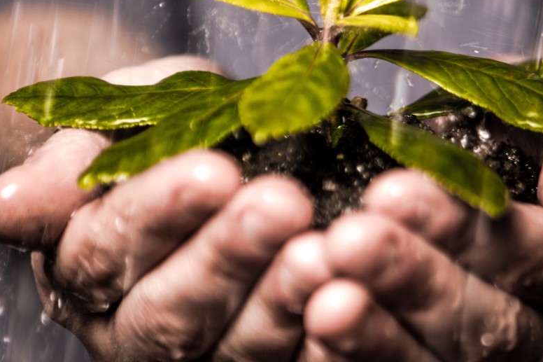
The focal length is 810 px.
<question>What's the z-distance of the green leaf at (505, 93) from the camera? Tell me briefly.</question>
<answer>Relative to the camera, the green leaf at (505, 93) sits at a depth of 18.7 centimetres.</answer>
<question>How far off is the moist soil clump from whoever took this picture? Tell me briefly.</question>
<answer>From the viewpoint of this photo, the moist soil clump is 18.6 centimetres away.</answer>
